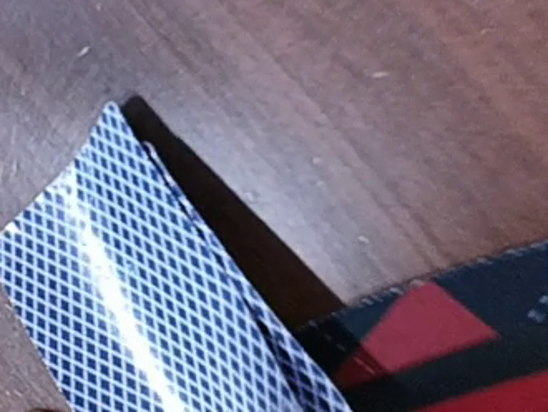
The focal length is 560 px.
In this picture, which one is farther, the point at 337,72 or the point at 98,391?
the point at 98,391

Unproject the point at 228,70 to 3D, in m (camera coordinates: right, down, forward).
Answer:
(-0.009, -0.027, 0.109)

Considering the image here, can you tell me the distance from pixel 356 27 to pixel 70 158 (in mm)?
75

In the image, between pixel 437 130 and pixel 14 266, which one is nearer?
pixel 437 130

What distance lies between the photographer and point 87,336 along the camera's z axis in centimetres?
12.4

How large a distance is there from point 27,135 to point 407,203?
96 millimetres

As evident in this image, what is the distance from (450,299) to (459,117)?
3.2 centimetres

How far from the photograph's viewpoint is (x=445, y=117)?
3.70 inches

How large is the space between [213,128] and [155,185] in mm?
16

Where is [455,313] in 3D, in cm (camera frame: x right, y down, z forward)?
(3.3, 1.9, 9.7)

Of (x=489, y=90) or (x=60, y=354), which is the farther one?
(x=60, y=354)

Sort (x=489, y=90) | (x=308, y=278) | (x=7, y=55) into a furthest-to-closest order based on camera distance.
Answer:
(x=7, y=55) > (x=308, y=278) > (x=489, y=90)

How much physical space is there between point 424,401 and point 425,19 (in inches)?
2.77

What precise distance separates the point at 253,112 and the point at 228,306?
3.8 centimetres

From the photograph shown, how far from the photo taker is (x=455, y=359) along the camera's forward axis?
0.324ft

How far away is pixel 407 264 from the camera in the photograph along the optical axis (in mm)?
102

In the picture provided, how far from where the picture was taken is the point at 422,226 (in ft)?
0.326

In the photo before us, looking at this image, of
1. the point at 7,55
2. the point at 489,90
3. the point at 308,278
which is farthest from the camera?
the point at 7,55

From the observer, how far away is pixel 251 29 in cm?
10.5

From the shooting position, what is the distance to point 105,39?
4.70 inches

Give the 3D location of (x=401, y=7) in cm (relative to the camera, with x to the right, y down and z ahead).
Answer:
(2.3, -3.4, 9.3)

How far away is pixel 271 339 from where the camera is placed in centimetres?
10.5

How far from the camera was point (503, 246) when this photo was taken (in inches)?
3.70
